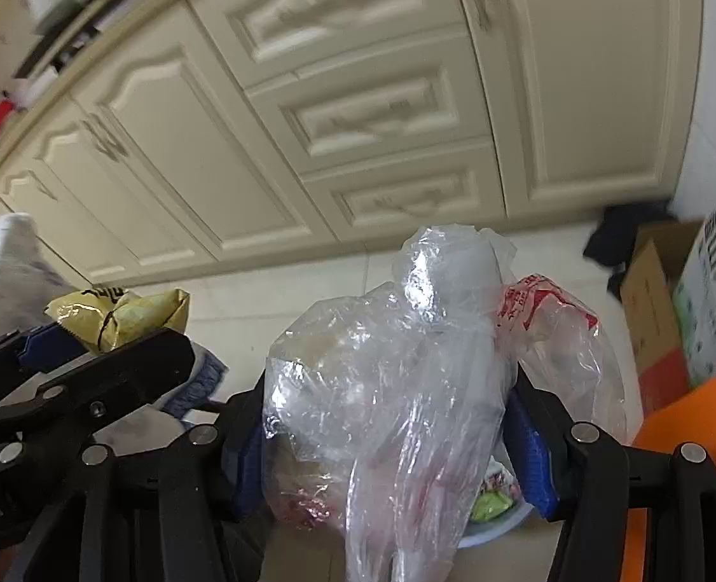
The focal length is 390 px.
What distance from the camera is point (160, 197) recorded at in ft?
2.942

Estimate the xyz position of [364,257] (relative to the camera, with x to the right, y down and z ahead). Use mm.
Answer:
(17, -88, 1026)

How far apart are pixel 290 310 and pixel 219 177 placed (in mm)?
393

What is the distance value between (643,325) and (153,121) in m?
1.035

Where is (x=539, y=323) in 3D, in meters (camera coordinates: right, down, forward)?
(0.063, 0.012, 0.126)

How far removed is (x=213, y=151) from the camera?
0.747m

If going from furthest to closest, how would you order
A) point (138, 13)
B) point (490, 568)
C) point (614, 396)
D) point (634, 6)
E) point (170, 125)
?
point (170, 125), point (490, 568), point (138, 13), point (634, 6), point (614, 396)

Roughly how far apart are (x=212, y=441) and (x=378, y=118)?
0.663 meters

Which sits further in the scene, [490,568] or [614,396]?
[490,568]

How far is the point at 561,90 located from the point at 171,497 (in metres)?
0.702

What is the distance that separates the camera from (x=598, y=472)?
5.9 centimetres

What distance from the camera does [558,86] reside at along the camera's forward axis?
0.522 meters

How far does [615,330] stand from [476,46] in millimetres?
609

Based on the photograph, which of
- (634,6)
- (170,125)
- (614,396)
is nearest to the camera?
(614,396)

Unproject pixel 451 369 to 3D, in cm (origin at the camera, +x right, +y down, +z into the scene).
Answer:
(2.1, 1.8, 8.6)

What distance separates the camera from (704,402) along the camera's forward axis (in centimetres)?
25.6

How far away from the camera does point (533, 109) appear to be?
573 mm

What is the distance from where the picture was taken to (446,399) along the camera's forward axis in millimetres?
83

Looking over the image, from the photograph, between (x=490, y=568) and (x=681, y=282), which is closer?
(x=681, y=282)

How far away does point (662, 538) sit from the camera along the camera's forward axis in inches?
1.88

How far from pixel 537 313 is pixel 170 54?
0.719m

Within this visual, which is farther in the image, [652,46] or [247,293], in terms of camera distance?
[247,293]

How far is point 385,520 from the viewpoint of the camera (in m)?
0.078
